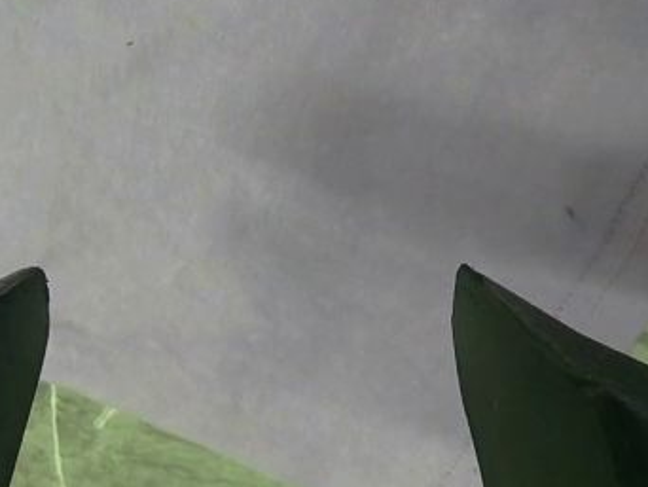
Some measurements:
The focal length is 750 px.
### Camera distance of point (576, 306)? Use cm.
About 19 cm from the camera.

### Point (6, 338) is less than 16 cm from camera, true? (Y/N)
Y

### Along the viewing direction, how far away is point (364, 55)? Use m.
Roughly 0.17 m.

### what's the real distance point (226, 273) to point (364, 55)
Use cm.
Looks like 8 cm.

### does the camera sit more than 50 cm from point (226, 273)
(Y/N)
N

